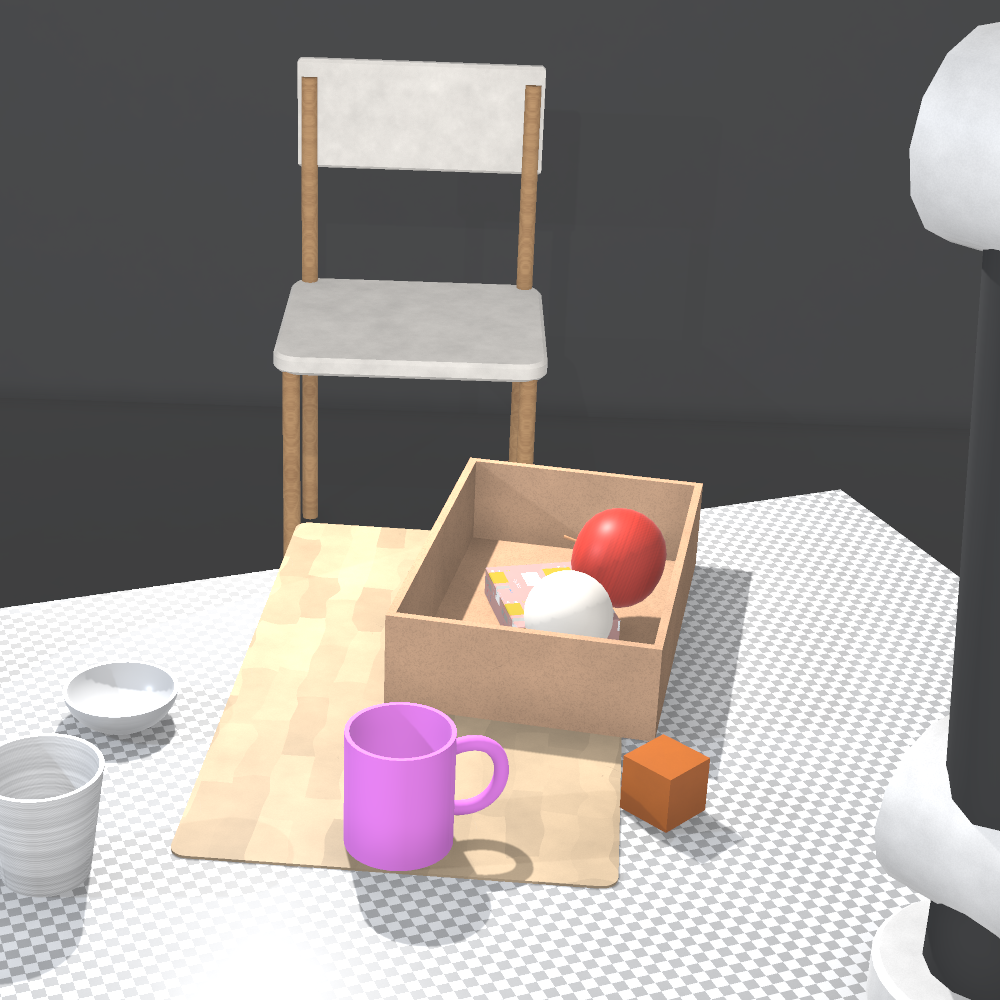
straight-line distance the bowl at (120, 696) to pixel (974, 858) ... 0.6m.
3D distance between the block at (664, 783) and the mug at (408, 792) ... 0.2m.
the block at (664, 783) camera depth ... 1.3m.
